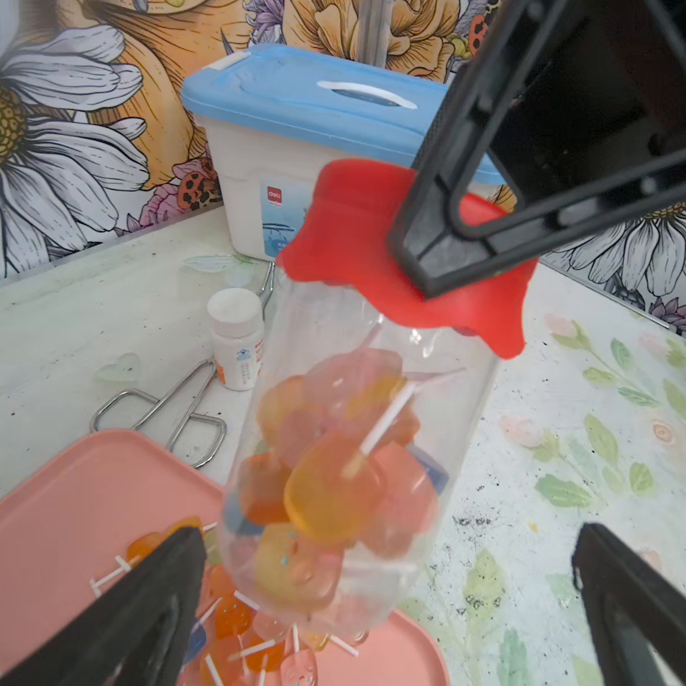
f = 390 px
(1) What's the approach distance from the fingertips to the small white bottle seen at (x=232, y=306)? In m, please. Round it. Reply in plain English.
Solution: The fingertips would draw even with the small white bottle seen at (x=232, y=306) after a forward move of 0.23 m.
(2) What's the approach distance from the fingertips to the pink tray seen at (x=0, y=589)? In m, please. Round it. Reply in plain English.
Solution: The fingertips would draw even with the pink tray seen at (x=0, y=589) after a forward move of 0.08 m.
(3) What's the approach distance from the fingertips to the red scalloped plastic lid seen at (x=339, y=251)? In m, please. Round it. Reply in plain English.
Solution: The fingertips would draw even with the red scalloped plastic lid seen at (x=339, y=251) after a forward move of 0.02 m.
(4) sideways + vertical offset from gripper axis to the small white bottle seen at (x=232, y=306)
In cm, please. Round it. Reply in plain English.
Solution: To line the gripper up with the small white bottle seen at (x=232, y=306) in its own frame, it should move 13 cm left and 4 cm down.
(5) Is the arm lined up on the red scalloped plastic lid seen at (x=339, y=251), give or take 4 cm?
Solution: No.
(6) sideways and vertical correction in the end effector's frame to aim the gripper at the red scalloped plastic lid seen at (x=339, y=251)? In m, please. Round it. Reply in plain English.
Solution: In the gripper frame, pointing the fingers straight at the red scalloped plastic lid seen at (x=339, y=251) calls for a shift of 0.01 m left and 0.06 m up.
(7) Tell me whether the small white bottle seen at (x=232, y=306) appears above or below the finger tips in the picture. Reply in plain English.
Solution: In the picture, the small white bottle seen at (x=232, y=306) is above the finger tips.
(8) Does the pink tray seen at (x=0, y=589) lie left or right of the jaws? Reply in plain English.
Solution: To reach the pink tray seen at (x=0, y=589), the hand has to go left.
